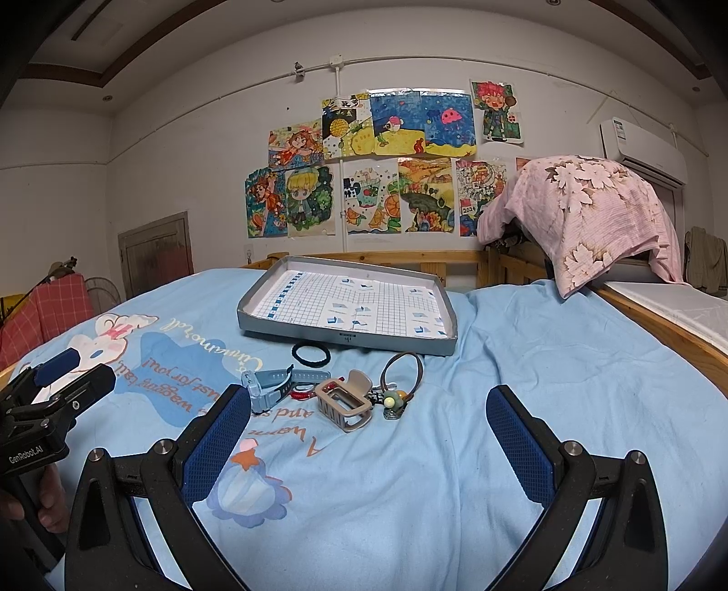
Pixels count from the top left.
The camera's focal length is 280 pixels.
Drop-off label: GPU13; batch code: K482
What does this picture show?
It shows a gripper's open jaws over a bed with a blue cartoon sheet, where a shallow tray and a few small accessories are lying.
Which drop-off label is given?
The drop-off label is GPU13.
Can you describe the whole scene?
A bed with a light blue cartoon sheet fills the foreground, with a shallow box and some small accessories on it and black gripper jaws at the front. Colorful children's-style pictures are stuck to the white wall behind. An air conditioner hangs on the right, near something draped in a pink floral cloth.
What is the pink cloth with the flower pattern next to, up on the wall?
The white air conditioner
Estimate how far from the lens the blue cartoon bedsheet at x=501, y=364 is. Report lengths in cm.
31.9 cm.
